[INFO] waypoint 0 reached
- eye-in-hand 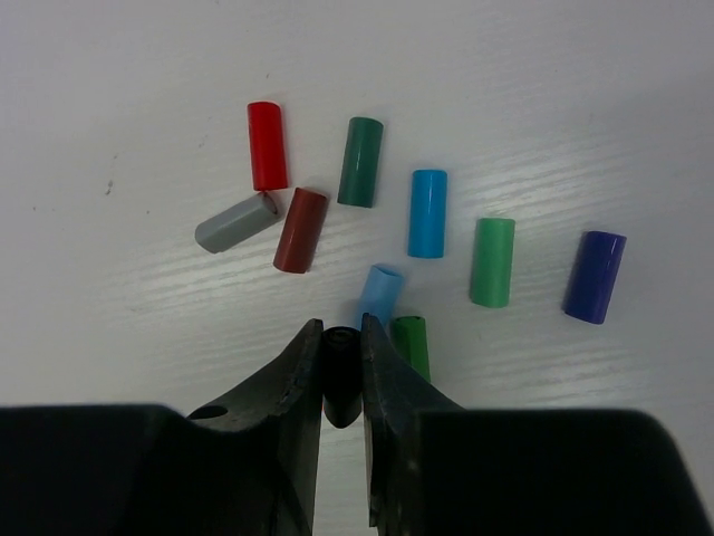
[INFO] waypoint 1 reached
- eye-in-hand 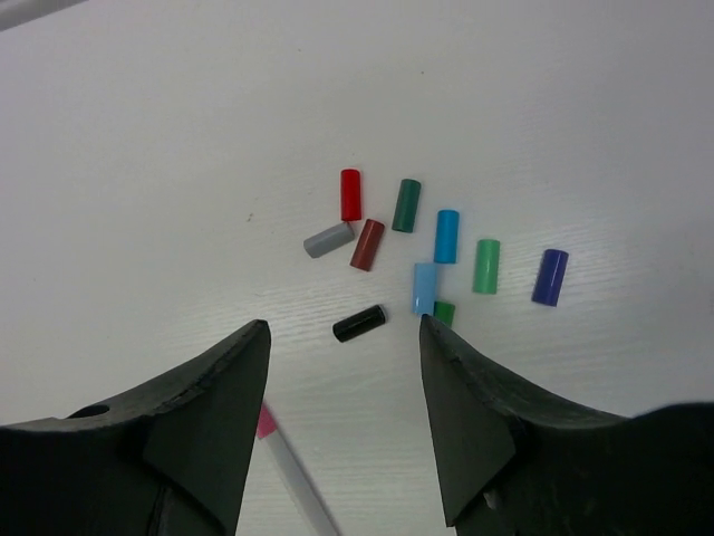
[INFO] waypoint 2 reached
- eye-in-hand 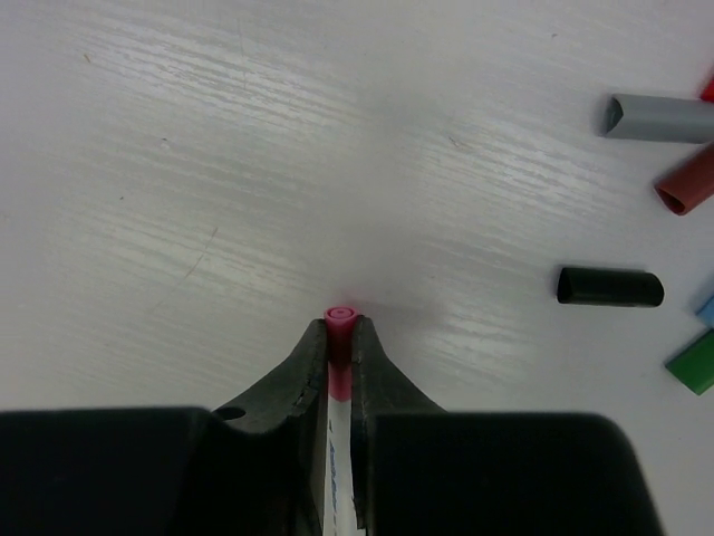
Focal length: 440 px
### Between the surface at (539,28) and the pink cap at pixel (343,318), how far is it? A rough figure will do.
0.10 m

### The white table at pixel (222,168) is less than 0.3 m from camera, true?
Yes

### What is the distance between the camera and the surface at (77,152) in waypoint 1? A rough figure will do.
0.33 m

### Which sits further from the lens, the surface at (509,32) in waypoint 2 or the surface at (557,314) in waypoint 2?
The surface at (557,314) in waypoint 2

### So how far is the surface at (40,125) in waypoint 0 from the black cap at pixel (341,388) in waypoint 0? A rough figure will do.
0.16 m

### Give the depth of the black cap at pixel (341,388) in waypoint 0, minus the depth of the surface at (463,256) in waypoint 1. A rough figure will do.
-0.12 m

